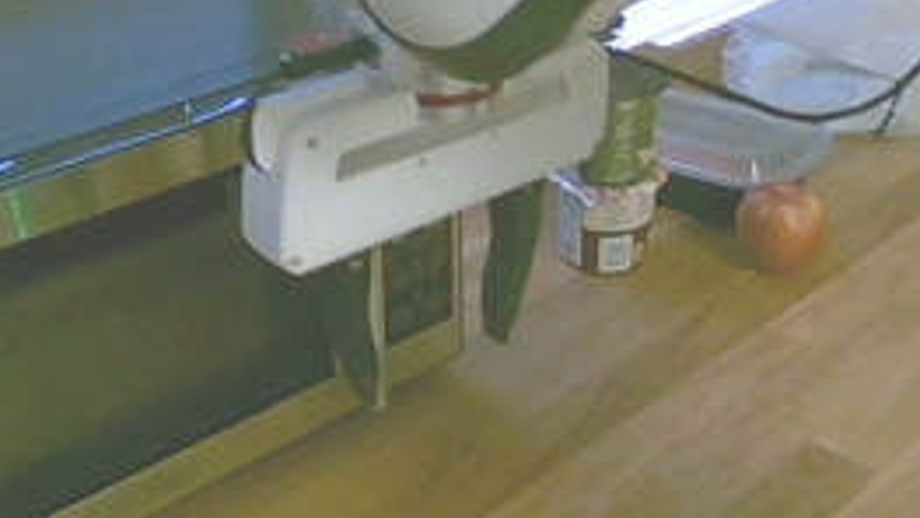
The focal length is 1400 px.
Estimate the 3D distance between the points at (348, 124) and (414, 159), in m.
0.05
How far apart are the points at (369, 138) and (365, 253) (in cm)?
6.4
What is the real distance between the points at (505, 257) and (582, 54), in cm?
11.8
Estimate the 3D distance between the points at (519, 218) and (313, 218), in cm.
13.9
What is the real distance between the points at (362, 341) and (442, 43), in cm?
23.9
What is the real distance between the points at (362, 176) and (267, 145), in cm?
4.7
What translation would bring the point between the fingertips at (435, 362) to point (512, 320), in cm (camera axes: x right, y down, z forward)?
4.1, -2.1, 1.1
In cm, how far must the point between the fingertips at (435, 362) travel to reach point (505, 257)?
6.6
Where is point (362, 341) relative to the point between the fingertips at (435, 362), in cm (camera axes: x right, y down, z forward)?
-3.5, -1.9, -5.8
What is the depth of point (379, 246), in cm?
65.4
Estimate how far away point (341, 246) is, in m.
0.63
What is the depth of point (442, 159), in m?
0.65
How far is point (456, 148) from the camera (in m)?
0.65
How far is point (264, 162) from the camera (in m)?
0.60
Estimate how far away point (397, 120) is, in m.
0.62
